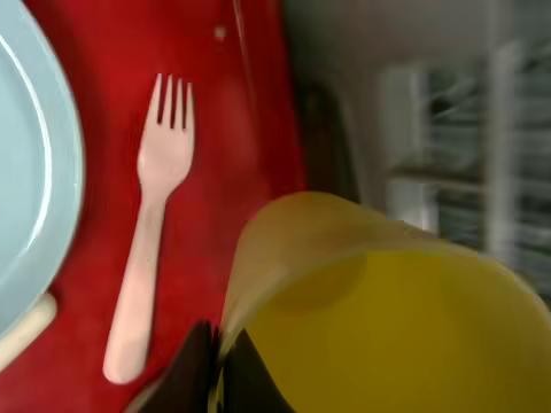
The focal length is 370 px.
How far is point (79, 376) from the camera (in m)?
0.187
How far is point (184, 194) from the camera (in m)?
0.186
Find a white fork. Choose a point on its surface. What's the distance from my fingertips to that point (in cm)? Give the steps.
Where the fingertips would meet: at (217, 339), depth: about 9.5 cm
White fork: at (168, 141), depth: about 16.6 cm
Forward = object depth - fingertip depth = 16.6 - 9.5 = 7.1 cm
Right of the fingertips: about -2.3 cm
Down from the fingertips: about -6.3 cm
Distance = sqrt(forward^2 + right^2 + down^2) = sqrt(7.1^2 + (-2.3)^2 + (-6.3)^2) = 9.8 cm
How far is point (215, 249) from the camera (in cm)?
20.2
